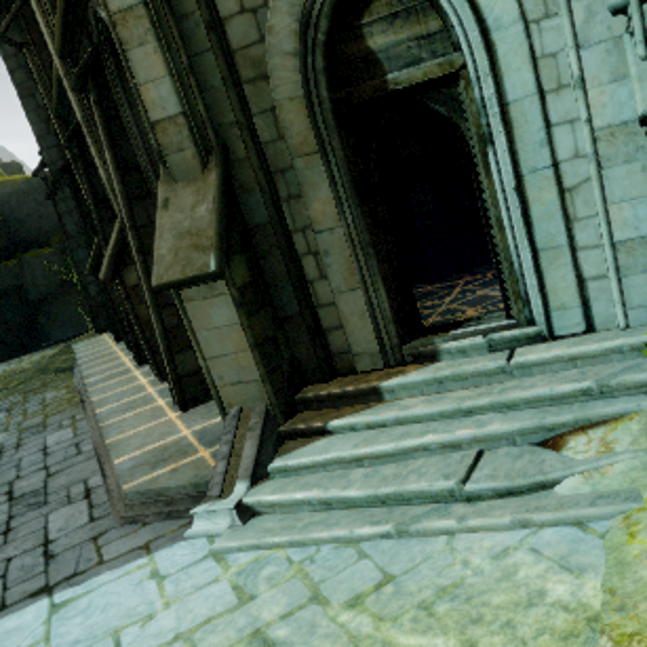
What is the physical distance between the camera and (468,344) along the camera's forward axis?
6.90m

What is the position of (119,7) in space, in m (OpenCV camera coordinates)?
(-1.84, -2.94, 7.06)

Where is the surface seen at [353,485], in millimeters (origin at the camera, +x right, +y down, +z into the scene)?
(298, 1485, 6028)

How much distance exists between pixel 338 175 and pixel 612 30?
2843 millimetres

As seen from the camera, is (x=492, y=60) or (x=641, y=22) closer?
(x=641, y=22)

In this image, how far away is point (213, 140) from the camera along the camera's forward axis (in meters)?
7.25

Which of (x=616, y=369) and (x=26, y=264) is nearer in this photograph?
(x=616, y=369)

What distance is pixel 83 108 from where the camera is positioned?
1198 cm

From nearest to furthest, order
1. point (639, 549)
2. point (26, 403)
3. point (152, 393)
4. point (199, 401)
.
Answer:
point (639, 549) → point (199, 401) → point (152, 393) → point (26, 403)

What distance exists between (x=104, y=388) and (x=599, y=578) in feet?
37.1

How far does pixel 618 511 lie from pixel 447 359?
9.47 ft

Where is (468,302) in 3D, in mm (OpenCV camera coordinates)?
(1973, -257, 8806)

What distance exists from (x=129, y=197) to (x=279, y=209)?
122 inches

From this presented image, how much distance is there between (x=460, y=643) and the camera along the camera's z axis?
386 centimetres

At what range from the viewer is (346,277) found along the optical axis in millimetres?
7297

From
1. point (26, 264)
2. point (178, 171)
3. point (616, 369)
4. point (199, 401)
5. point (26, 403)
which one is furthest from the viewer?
point (26, 264)

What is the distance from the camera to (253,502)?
646 centimetres

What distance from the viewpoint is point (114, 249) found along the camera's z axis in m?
12.1

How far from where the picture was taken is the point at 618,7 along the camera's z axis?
17.6ft

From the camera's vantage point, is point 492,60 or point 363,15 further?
point 363,15

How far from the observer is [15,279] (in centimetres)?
4402

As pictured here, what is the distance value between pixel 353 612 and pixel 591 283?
12.6 ft

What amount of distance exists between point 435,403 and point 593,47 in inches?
137
